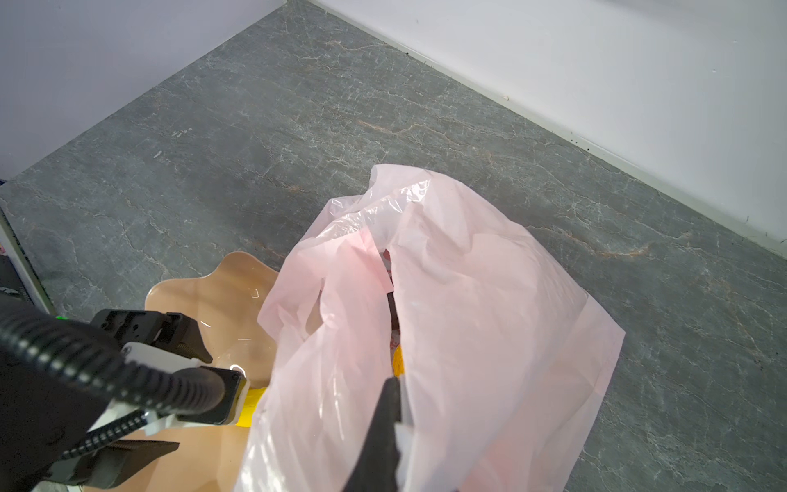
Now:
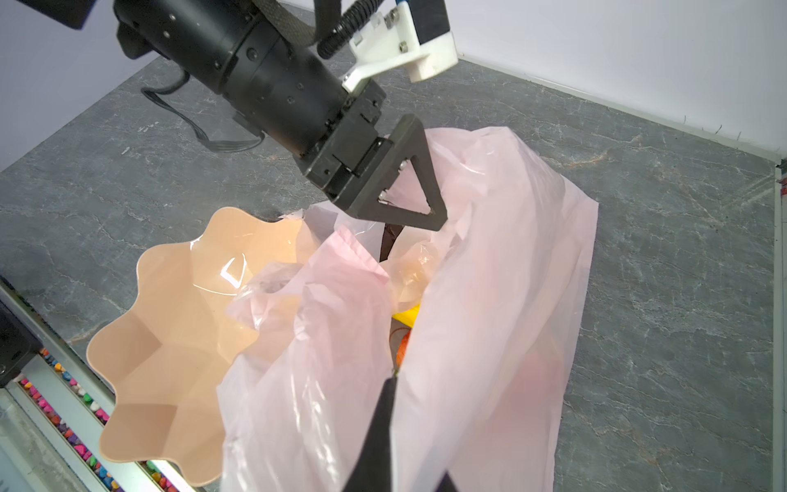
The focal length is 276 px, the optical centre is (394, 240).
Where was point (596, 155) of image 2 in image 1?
[635, 247]
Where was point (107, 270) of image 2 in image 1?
[123, 280]
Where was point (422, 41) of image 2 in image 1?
moved
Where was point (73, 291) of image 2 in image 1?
[90, 295]
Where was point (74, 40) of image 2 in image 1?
[124, 37]
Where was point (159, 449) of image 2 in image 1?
out of view
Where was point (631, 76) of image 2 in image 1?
[693, 167]
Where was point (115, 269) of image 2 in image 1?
[130, 281]
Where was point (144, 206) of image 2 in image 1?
[166, 218]
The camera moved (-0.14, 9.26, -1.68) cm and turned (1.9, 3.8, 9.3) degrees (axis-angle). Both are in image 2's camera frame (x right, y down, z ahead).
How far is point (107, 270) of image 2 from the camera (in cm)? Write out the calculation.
Same point in image 1: (123, 280)
Lens distortion: small
Without the rotation = (123, 280) rotated by (-1.9, -3.8, -9.3) degrees = (94, 341)
Shift in y = 341 - 270 = 71 px
Pixels from centre = 341 - 240 = 101 px
Depth = (focal length * move down - pixels from centre * move ahead) / shift = (276 * 9.26 - 101 * (-1.68)) / 71 = (2555.76 - (-169.68)) / 71 = 2725.44 / 71 = 38.4 cm
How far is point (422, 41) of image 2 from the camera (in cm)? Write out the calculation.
Same point in image 1: it moved, so can't triangulate
Depth by eye ~ 15.9 cm
